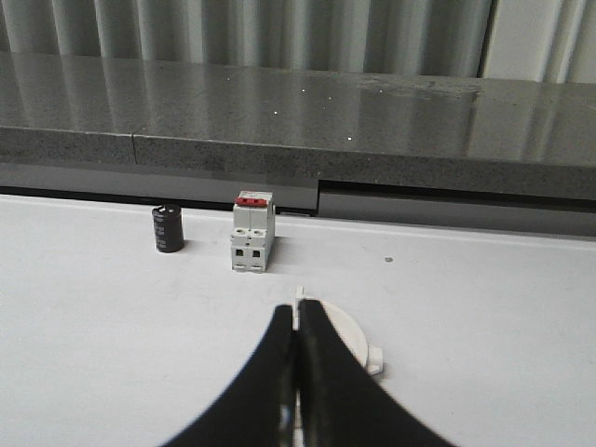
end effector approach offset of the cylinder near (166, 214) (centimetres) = 36
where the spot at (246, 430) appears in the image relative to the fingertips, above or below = below
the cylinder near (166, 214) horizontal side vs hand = left
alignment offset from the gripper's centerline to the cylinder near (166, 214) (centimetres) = 14 to the left, then 10 down
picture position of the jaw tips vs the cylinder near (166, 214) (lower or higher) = lower
